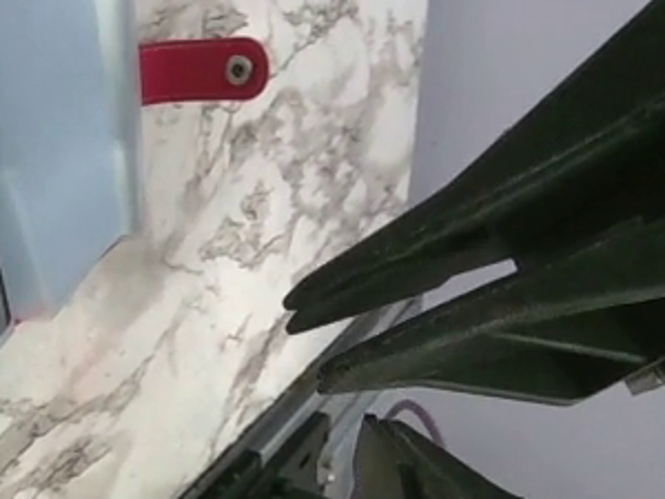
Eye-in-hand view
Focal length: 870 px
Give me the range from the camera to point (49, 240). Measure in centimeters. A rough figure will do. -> 24 centimeters
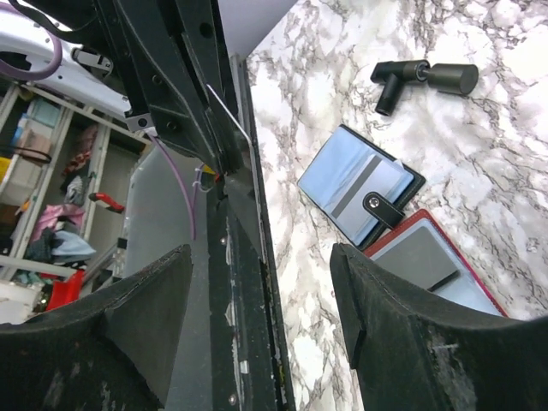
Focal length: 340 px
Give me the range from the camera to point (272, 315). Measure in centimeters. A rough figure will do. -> 45 centimeters
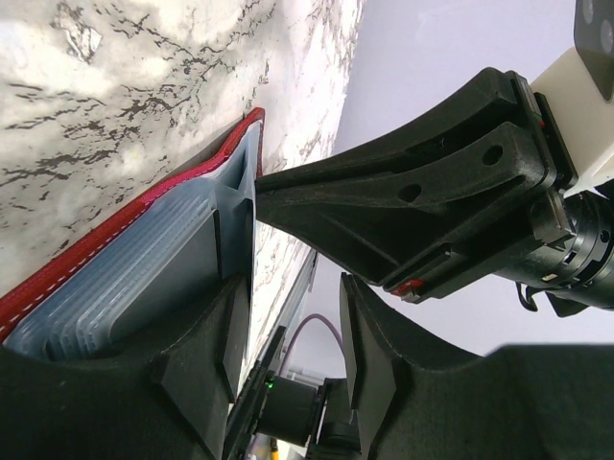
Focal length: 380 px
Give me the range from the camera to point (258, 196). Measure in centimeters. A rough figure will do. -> 18 centimeters
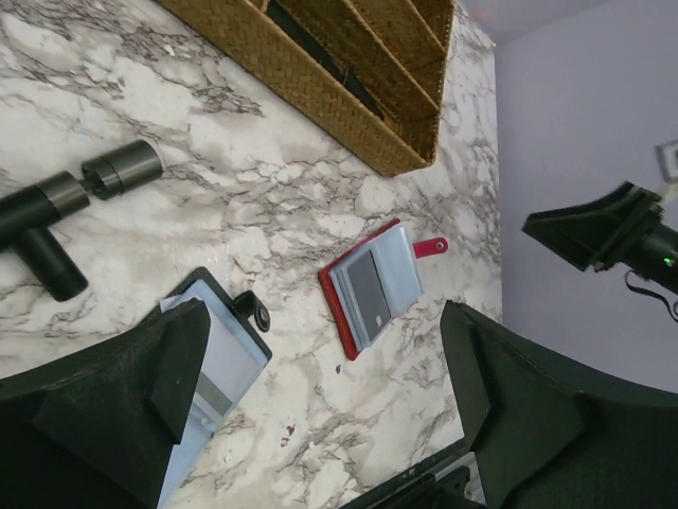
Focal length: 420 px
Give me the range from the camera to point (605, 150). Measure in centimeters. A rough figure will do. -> 70 centimeters
